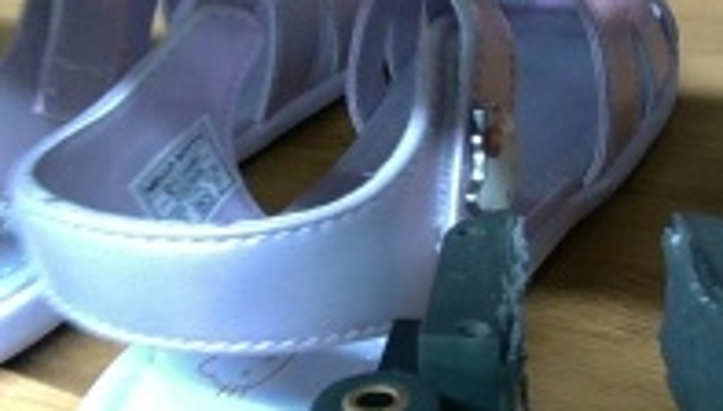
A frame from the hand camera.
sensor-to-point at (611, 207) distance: 168 mm
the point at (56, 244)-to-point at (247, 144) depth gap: 105 mm
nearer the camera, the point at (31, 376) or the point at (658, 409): the point at (658, 409)
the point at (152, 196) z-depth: 144 mm
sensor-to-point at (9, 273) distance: 172 mm
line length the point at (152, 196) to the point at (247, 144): 67 mm
